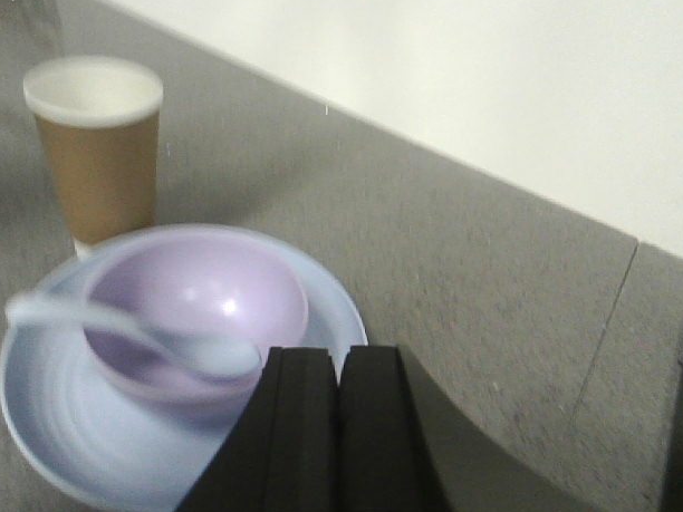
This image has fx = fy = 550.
<question>Determine the additional camera distance of the bowl at (194, 292) over the plate at (48, 437). (Unit: millimetres) Reply in plain English.</question>
<answer>Estimated 92 millimetres.</answer>
<question>how far between the bowl at (194, 292) and the plate at (48, 437)
(Unit: millimetres) Reply in plain English.</question>
<answer>The distance is about 129 millimetres.</answer>
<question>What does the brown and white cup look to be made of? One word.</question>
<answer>Paper</answer>
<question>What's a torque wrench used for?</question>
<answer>It tightens a bolt or nut to a specific torque.</answer>
<question>Need depth of the point at (270, 94) from the camera. (Unit: millimetres) Reply in plain English.</question>
<answer>It's roughly 736 millimetres from the lens.</answer>
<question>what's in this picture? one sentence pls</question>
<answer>A light purple bowl and a pale blue spoon sit on a pale blue plate, with a brown and white cup behind them on a grey speckled surface.</answer>
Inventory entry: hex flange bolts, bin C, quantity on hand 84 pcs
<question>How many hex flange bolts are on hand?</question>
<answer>There are 84 pcs on hand.</answer>
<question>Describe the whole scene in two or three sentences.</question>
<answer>A blue plate holding a purple bowl and a spoon is at the left on a grey speckled surface, with a brown disposable-style cup behind it. Dark gripper fingers reach in from the bottom edge, and a plain white area runs along the top right. Much of the right side of the surface is empty.</answer>
<question>Of the point at (176, 211) and the point at (291, 170), which is a longer way from the camera? Reply in plain English.</question>
<answer>The point at (291, 170), by depth.</answer>
